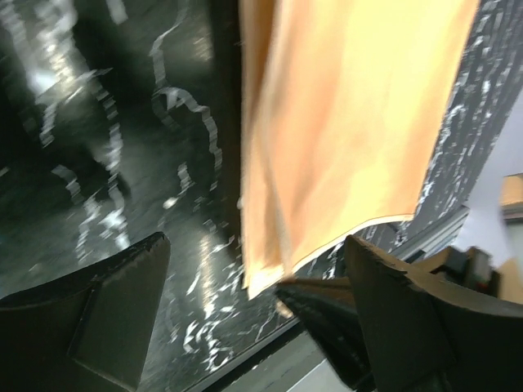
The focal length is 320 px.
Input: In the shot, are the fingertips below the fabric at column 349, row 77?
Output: Yes.
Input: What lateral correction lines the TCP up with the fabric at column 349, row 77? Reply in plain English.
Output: In the left-right direction, the fabric at column 349, row 77 is displaced from the claw by 63 millimetres right.
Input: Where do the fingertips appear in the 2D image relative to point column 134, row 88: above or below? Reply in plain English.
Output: In the 2D image, the fingertips are below point column 134, row 88.
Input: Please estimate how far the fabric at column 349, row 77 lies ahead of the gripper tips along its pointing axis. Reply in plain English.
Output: To be level with the fabric at column 349, row 77, the gripper must still advance 131 millimetres.
